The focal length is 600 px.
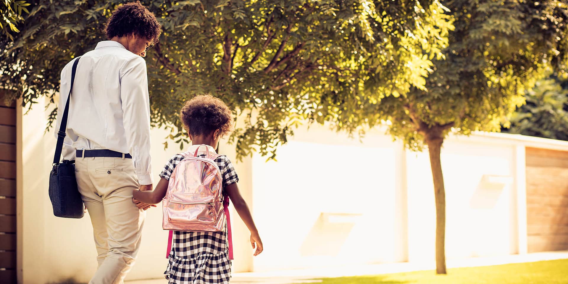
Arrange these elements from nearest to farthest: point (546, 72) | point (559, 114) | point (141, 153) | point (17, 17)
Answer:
point (141, 153), point (17, 17), point (546, 72), point (559, 114)

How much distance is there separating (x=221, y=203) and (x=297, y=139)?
8.11 meters

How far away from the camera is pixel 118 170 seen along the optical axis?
3201 millimetres

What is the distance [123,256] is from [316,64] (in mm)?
3991

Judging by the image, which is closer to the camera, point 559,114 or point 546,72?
point 546,72

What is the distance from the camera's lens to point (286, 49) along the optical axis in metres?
6.78

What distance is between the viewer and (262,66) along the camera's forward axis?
730 centimetres

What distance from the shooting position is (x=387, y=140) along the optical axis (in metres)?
13.0

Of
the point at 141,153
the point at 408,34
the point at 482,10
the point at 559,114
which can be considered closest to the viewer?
the point at 141,153

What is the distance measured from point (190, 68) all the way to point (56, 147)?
2.87 meters

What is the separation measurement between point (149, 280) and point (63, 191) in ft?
20.1

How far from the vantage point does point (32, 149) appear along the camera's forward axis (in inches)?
302

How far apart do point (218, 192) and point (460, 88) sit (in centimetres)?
670

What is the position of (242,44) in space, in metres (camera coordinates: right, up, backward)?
(-0.44, 1.03, -6.28)

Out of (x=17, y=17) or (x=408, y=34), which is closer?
(x=17, y=17)

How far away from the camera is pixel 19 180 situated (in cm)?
762

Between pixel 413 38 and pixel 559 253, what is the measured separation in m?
11.7

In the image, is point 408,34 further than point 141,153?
Yes

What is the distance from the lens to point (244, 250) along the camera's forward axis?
1030 centimetres

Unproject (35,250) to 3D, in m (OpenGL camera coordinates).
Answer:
(-3.21, -1.40, -7.69)

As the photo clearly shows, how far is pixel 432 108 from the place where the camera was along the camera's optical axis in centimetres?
936

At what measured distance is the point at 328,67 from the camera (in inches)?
267

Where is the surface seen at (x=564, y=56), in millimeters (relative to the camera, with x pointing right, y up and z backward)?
(4361, 1331, -9258)
